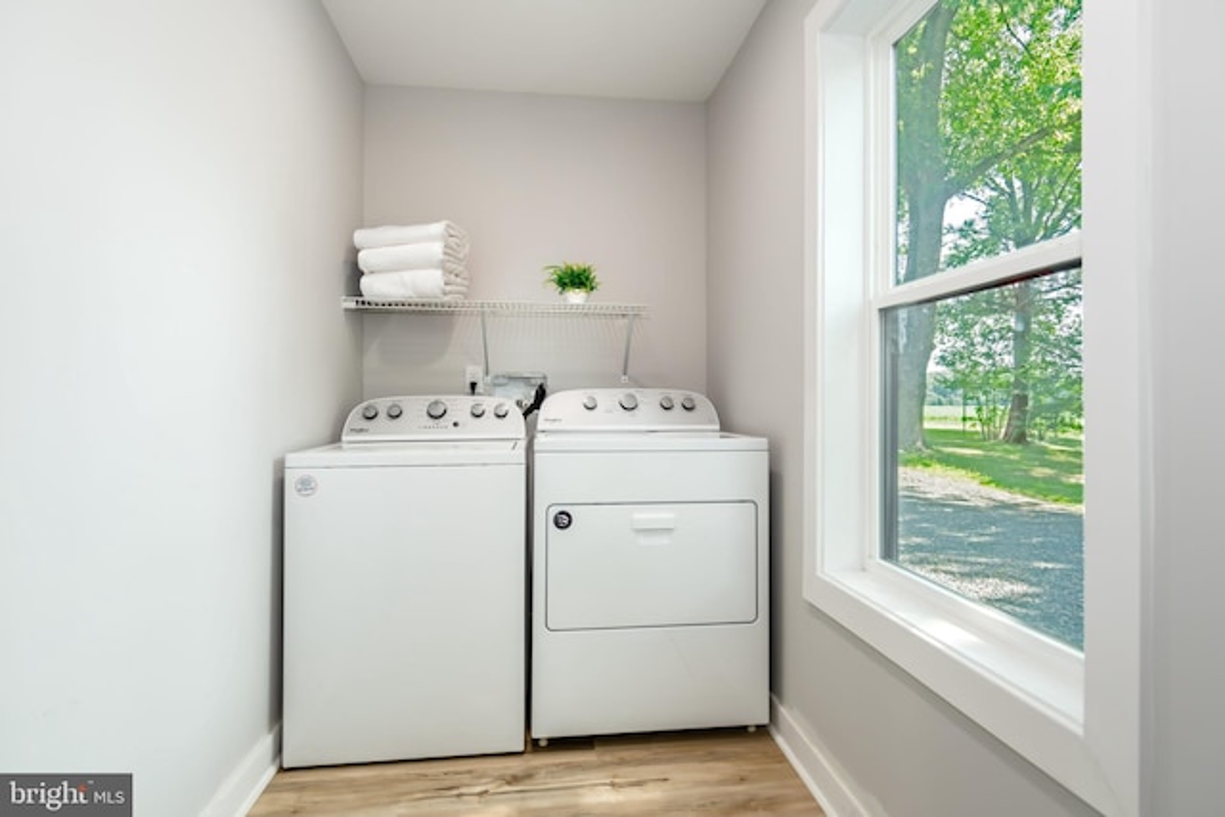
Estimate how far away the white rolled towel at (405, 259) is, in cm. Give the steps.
Edge pixels: (357, 259), (466, 256)
True span ≈ 38.4 cm
Span in the image = √((466 - 357)² + (259 - 256)²) = 109 px
Focal length ≈ 610 px
Distance = focal length × true span / span in the image = 610 × 38.4 / 109 = 214.9 cm
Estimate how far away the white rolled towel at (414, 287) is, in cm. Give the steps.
Edge pixels: (359, 284), (468, 284)
True span ≈ 38.3 cm
Span in the image = 468 - 359 = 109 px
Distance = focal length × true span / span in the image = 610 × 38.3 / 109 = 214.3 cm
